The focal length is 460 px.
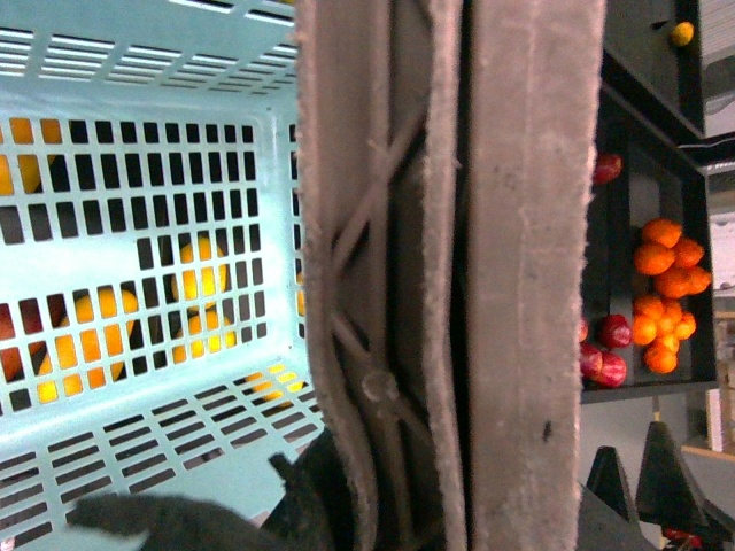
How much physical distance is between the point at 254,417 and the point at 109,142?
0.201 metres

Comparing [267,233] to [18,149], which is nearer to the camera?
[18,149]

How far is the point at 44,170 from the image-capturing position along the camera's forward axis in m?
0.265

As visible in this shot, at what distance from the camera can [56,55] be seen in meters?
0.211

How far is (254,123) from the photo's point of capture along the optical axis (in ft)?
1.073

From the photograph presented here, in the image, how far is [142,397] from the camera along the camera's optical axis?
0.316 metres

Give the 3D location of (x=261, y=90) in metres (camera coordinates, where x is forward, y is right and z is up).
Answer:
(0.299, -0.069, 0.126)

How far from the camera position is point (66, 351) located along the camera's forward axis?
0.943ft

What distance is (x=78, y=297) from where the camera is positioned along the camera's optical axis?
287mm

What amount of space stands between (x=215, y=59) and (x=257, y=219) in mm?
133

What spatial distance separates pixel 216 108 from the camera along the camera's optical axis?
309 mm

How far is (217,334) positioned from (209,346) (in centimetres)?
1.0

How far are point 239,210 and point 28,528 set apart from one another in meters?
0.224

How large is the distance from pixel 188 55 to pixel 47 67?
0.073 metres

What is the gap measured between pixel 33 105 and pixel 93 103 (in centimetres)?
2.9

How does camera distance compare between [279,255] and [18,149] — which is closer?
[18,149]

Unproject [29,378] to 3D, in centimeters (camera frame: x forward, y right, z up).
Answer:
(27.5, -20.5, -5.9)

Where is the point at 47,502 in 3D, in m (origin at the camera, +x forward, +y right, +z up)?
(0.241, -0.170, -0.117)

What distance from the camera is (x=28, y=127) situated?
0.258 meters

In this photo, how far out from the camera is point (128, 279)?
30.3 cm
